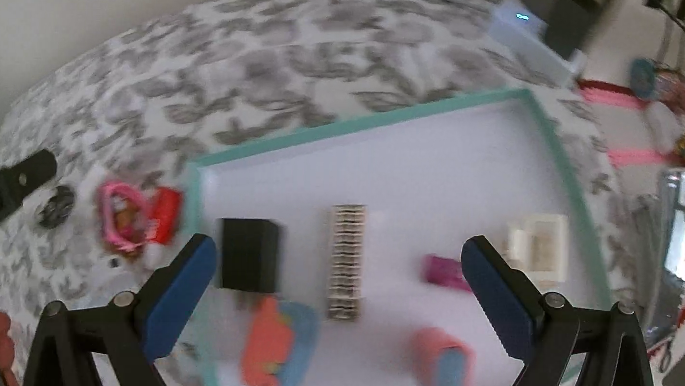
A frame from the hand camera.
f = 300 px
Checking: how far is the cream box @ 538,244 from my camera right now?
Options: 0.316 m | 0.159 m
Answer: 0.159 m
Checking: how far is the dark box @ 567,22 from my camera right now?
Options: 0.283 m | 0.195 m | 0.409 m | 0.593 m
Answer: 0.195 m
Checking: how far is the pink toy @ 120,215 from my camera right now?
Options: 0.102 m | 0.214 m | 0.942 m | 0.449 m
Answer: 0.214 m
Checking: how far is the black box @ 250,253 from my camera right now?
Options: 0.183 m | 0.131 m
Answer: 0.183 m
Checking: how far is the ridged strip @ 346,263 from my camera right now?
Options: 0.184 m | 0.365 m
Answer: 0.184 m
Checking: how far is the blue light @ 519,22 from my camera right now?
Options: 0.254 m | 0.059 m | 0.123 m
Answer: 0.254 m
